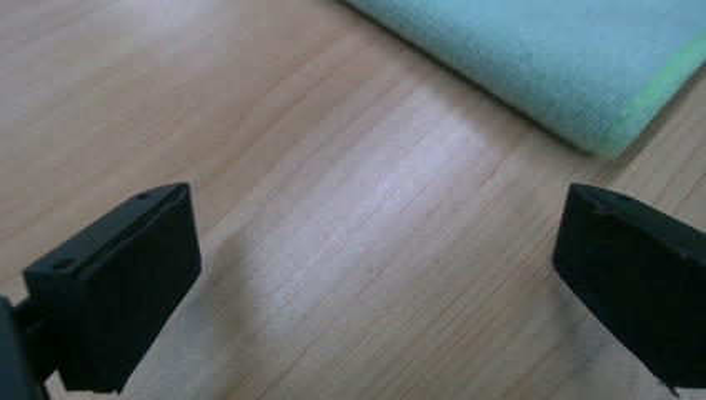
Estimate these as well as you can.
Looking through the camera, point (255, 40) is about 14 centimeters away.
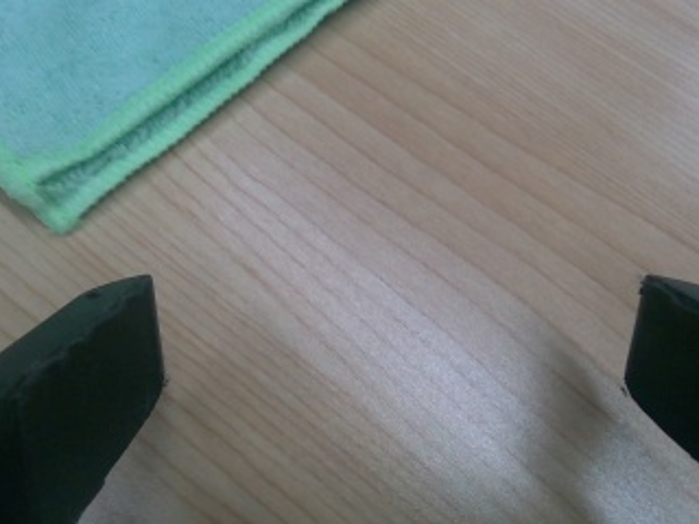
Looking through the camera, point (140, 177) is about 13 centimeters away.
